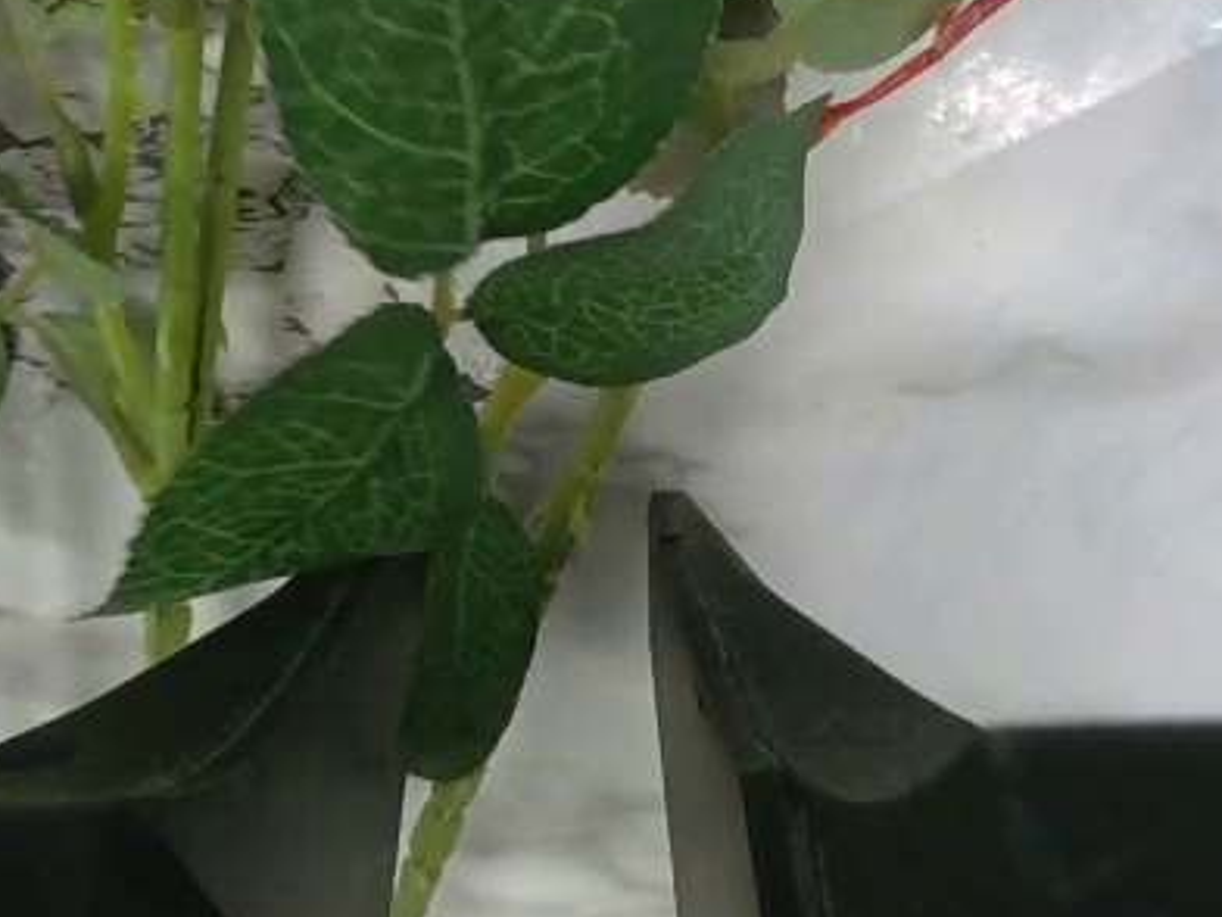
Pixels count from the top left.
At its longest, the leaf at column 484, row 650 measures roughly 3 centimetres.
